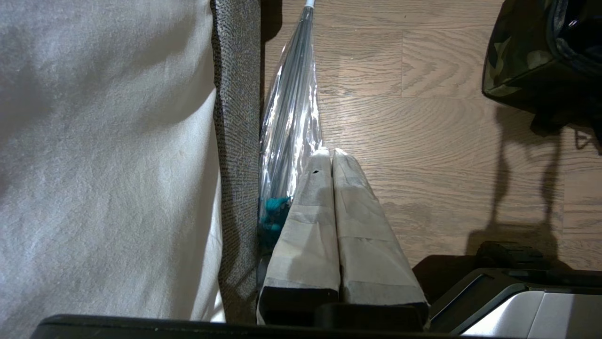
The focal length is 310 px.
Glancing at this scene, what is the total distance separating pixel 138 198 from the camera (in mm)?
140

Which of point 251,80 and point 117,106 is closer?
point 117,106

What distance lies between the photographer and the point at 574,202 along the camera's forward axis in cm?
57.5

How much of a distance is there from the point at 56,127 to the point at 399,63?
587 millimetres

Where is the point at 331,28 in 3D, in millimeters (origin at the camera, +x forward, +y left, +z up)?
(587, -58, 282)

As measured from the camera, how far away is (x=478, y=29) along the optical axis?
0.579 metres

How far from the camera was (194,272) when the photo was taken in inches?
7.55

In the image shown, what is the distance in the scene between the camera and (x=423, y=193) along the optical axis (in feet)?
1.915

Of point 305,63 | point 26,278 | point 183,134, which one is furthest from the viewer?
point 305,63

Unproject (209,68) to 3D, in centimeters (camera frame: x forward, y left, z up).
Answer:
(24.6, 7.5, 8.6)

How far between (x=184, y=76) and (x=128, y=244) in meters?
0.113

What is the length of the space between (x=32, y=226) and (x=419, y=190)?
58.1 centimetres

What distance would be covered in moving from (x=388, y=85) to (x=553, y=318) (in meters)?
0.429

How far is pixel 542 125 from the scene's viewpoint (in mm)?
557

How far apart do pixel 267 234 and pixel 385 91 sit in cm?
34.8

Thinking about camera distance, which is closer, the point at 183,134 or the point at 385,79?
the point at 183,134

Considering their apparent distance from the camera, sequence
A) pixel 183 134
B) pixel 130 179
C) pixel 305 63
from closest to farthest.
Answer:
1. pixel 130 179
2. pixel 183 134
3. pixel 305 63

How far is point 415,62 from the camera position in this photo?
1.911 ft

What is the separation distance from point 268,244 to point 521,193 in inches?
19.25

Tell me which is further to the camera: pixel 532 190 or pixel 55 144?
pixel 532 190

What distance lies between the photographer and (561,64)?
1.397 ft

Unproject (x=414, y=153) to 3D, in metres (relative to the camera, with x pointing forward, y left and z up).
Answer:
(0.584, -0.215, 0.040)

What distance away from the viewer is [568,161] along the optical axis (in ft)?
1.887
